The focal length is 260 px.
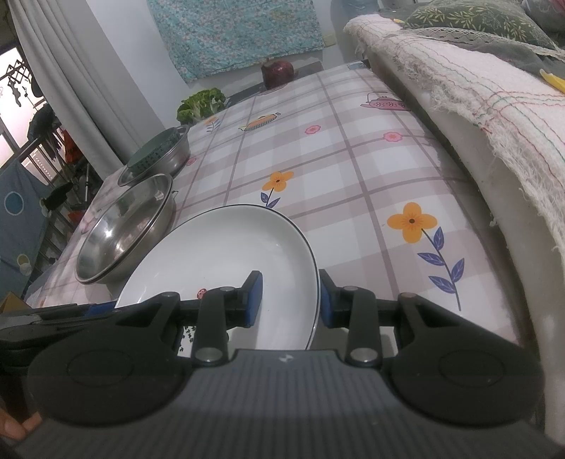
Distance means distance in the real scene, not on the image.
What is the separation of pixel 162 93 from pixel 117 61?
495 millimetres

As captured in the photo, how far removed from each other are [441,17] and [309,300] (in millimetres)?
472

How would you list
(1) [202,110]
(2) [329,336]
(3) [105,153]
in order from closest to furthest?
(2) [329,336], (1) [202,110], (3) [105,153]

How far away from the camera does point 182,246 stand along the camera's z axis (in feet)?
0.683

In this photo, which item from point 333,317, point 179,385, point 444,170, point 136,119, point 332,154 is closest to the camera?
point 179,385

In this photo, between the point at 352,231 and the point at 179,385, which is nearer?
the point at 179,385

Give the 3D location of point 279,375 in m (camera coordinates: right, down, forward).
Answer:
(-0.002, 0.035, 0.050)

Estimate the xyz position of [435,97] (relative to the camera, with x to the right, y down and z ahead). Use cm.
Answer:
(15.3, -12.1, 22.0)

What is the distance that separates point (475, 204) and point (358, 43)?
0.591 metres

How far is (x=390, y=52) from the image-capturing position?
0.343 metres

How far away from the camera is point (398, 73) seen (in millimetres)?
340

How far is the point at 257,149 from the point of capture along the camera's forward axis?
351mm

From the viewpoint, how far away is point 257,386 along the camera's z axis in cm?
4.6

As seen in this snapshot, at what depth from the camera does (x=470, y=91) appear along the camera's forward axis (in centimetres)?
17.3

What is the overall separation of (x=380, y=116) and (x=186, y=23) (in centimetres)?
217.4

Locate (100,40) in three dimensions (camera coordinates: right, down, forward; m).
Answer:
(-1.300, -1.228, 1.185)

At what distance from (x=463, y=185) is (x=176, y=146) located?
1.294 ft

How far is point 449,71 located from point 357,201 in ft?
0.607

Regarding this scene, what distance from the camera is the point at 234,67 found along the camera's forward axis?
75.09 inches

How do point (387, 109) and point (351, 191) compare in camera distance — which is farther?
point (387, 109)

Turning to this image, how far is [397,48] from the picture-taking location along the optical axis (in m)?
0.318

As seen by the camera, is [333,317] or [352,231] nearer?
[333,317]

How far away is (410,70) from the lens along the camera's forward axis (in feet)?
0.914
